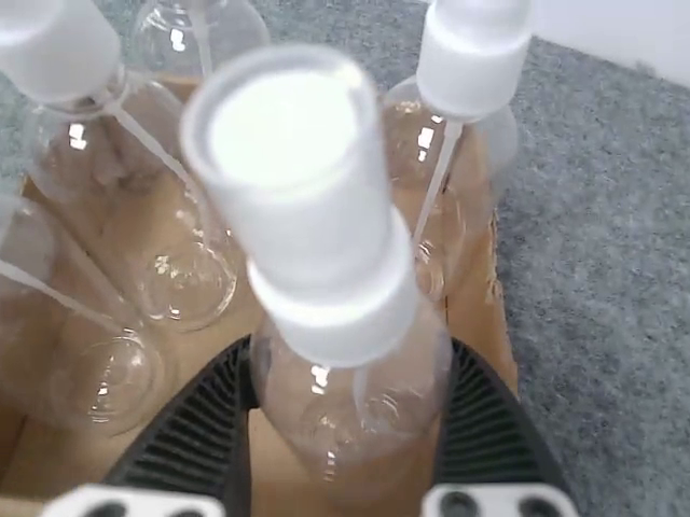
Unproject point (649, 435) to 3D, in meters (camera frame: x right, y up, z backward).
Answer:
(0.112, -0.067, -0.186)

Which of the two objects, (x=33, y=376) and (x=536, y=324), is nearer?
(x=33, y=376)

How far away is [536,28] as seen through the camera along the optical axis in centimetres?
29.0

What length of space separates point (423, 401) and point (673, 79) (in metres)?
0.27

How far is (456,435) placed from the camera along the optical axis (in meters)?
0.10

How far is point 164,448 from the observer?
9.2 cm

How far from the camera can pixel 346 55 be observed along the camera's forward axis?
278mm

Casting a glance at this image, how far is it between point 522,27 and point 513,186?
0.14m

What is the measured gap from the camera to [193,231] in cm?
20.5

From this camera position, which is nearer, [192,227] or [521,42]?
[521,42]

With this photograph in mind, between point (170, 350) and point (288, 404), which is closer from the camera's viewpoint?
point (288, 404)

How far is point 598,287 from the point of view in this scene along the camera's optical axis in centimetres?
21.5

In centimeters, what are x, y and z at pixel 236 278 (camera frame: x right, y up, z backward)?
(-4.9, -0.8, -19.8)

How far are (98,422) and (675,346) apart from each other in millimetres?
226

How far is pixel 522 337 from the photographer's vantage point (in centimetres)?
20.1

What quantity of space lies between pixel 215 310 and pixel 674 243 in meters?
0.21

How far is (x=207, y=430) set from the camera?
0.316 feet

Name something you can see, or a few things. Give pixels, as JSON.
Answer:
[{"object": "capped bottle", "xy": [307, 215]}]
